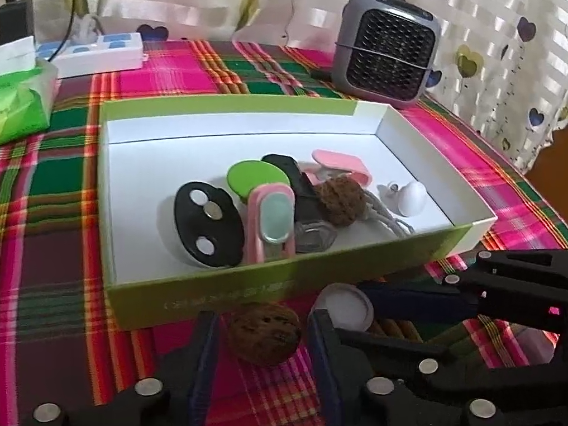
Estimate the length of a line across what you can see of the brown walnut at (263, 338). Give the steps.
True size ≈ 2.6 cm
Opposite edges: (262, 367), (265, 302)
Size in the image = √((265 − 262)² + (367 − 302)²) = 65 px
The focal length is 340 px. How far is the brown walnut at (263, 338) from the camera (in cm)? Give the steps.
Depth = focal length × true size / size in the image = 340 × 2.6 / 65 = 13.6 cm
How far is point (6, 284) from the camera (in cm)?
13.7
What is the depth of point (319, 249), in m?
0.186
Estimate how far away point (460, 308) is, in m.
0.130
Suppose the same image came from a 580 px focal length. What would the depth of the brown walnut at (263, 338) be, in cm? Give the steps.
Depth = focal length × true size / size in the image = 580 × 2.6 / 65 = 23.2 cm
